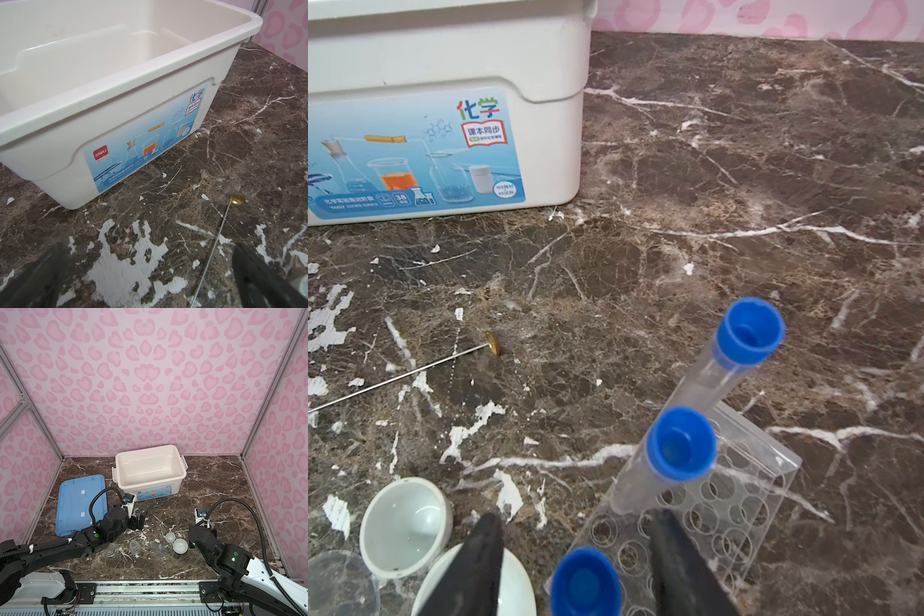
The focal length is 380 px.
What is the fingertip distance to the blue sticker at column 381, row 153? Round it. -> Roughly 28 cm.
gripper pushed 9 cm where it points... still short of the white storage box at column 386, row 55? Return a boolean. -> true
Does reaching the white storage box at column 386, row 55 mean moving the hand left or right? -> Easy: left.
